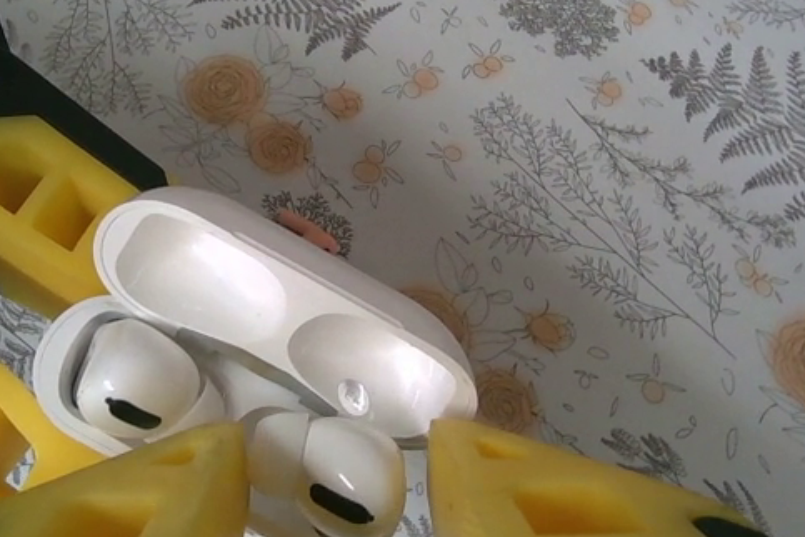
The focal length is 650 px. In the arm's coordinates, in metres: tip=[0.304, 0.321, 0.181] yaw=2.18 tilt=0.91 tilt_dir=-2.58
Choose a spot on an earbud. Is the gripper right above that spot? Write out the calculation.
Earbud: pixel (340, 469)
Where the gripper would land: (336, 451)
Offset right in the image ≈ 0.000 m
Offset up in the image ≈ -0.003 m
Image right, in the arm's axes = (cos(yaw), sin(yaw)) = (cos(2.18), sin(2.18)) = (-0.572, 0.820)
Image up, in the arm's axes = (-sin(yaw), cos(yaw)) = (-0.820, -0.572)
Move = offset right × image right + offset up × image up = 0.000 × (-0.572, 0.820) + (-0.003) × (-0.820, -0.572) = (0.002, 0.002) m
Goal = tip + move = (0.304, 0.321) + (0.002, 0.002) = (0.306, 0.323) m
Distance to move = √(0.002² + 0.002²) = 0.003 m
Lined up (within 0.02 m)? 0.003 < 0.02, so yes
